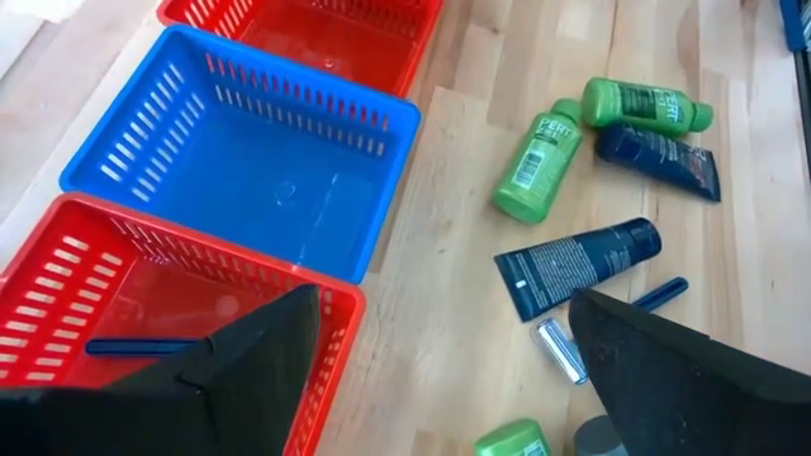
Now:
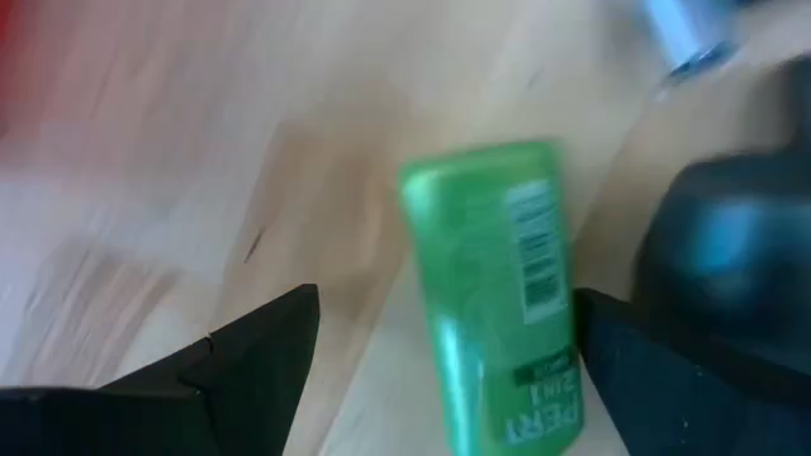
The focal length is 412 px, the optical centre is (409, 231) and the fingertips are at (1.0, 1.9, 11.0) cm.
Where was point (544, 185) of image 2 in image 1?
[537, 443]
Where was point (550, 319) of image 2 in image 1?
out of view
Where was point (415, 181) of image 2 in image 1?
[484, 450]
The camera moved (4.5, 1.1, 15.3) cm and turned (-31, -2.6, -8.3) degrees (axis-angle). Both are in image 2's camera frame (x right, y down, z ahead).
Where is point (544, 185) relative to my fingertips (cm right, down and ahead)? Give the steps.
In image 1: (537, 443)
Lens distortion: too large to triangulate
Depth by eye ≈ 9.1 cm
Right of the camera = (x - centre x) · depth / focal length = (544 - 409) · 9.1 / 412 = 3.0 cm
Down from the camera = (y - centre y) · depth / focal length = (185 - 231) · 9.1 / 412 = -1.0 cm
From the fingertips = (right, down, depth) - fingertips = (3.0, -1.0, 9.1) - (1.0, 1.9, 11.0) = (2.0, -2.9, -1.9) cm
Would closing now pinch that exact spot? no
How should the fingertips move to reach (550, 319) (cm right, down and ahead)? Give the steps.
In image 1: out of view, so can't triangulate
Depth by eye ≈ 9.6 cm
Right of the camera = (x - centre x) · depth / focal length = (550 - 409) · 9.6 / 412 = 3.3 cm
Down from the camera = (y - centre y) · depth / focal length = (319 - 231) · 9.6 / 412 = 2.1 cm
From the fingertips = (right, down, depth) - fingertips = (3.3, 2.1, 9.6) - (1.0, 1.9, 11.0) = (2.3, 0.2, -1.4) cm
Would closing now pinch that exact spot? maybe
